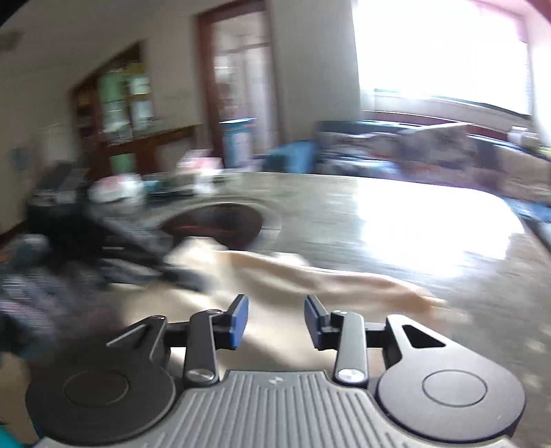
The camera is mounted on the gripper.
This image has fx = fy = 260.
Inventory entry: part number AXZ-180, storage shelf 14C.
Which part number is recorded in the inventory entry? The recorded part number is AXZ-180.
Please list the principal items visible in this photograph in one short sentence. The photograph shows a black gripper with blue-tipped fingers, a crumpled cream-coloured item, a table, a blurred black mechanical device, a dark round object, windows and a doorway.
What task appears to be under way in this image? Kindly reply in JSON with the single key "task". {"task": "handling a crumpled cream-coloured item on a table with a gripper"}
Next: point (x=90, y=86) or point (x=450, y=244), which is closer to the camera? point (x=450, y=244)
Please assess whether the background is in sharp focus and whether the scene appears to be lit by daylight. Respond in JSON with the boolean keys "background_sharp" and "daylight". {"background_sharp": false, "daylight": true}
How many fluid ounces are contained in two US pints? Two US pints contain 32 US fluid ounces.
